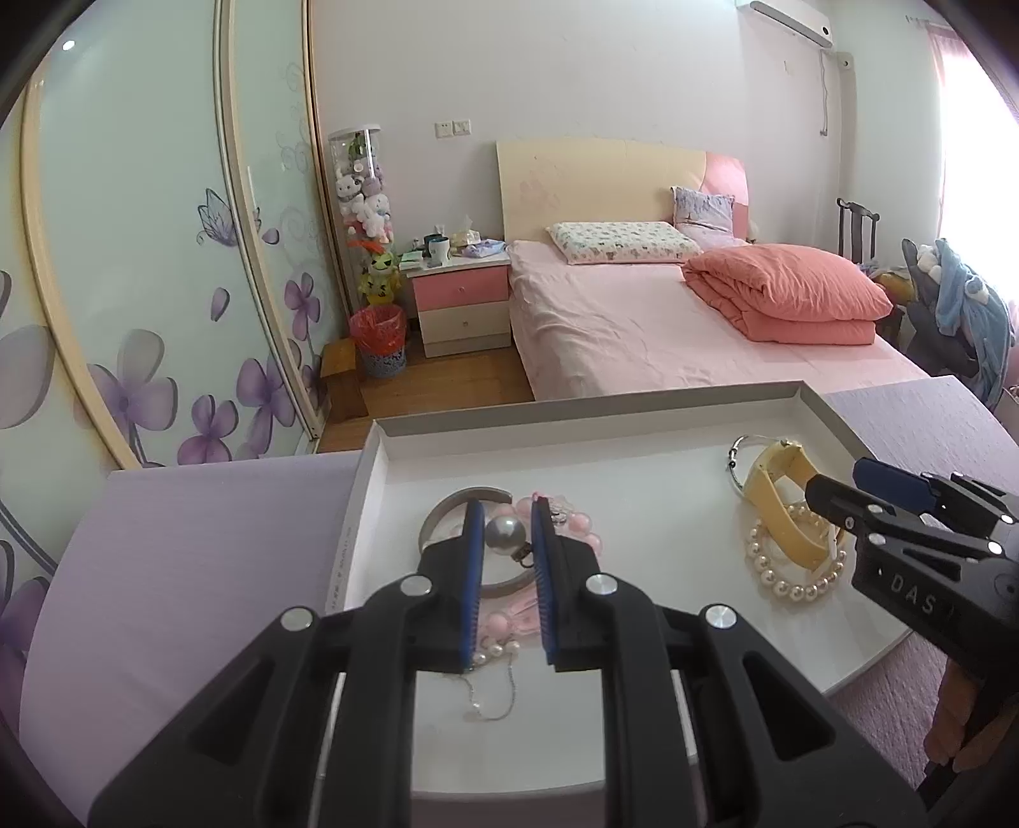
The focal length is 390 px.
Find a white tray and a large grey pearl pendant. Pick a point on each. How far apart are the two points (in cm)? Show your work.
White tray: pixel (642, 461), depth: about 23.8 cm
Large grey pearl pendant: pixel (504, 533), depth: about 12.3 cm
Gap across the image: about 8.8 cm
Depth gap = 23.8 - 12.3 = 11.5 cm
Distance = sqrt(gap across the image^2 + depth gap^2) = sqrt(8.8^2 + 11.5^2) = 14.5 cm
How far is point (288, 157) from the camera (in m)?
1.179
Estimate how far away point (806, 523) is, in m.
0.177
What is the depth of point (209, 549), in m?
0.194
